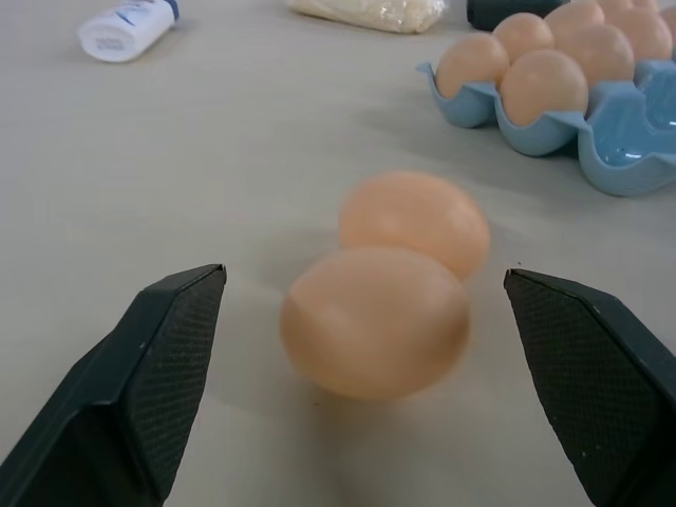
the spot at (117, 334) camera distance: 6.6 centimetres
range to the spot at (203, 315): 8.7 centimetres
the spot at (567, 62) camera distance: 20.2 centimetres
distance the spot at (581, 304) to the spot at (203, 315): 7.3 centimetres
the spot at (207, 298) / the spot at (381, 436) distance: 5.5 centimetres
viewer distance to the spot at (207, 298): 9.0 centimetres
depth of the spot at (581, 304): 7.3 centimetres
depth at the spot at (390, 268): 10.5 centimetres
